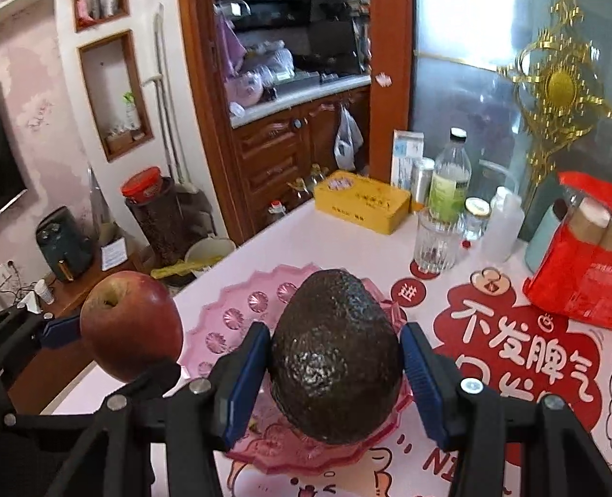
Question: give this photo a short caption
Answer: gripper holding a dark avocado

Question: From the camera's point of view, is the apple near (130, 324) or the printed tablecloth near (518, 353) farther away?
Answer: The printed tablecloth.

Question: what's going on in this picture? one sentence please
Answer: a gripper is holding a dark avocado over a pink scalloped plate on a table, with a red apple off to the left and bottles and a yellow box further back.

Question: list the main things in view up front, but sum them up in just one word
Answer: fruit

